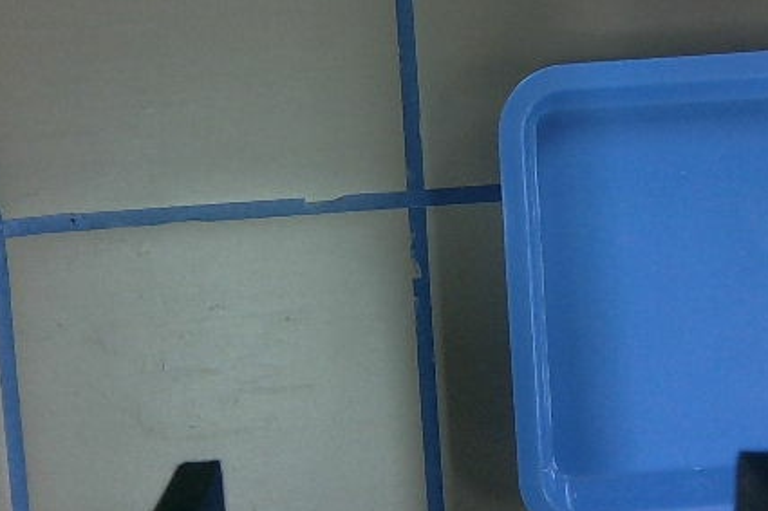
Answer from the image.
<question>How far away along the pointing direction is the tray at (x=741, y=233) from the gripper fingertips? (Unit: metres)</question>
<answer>Estimated 0.330 m.</answer>
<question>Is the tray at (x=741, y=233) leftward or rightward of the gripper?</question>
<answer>Going by the photo, right.</answer>
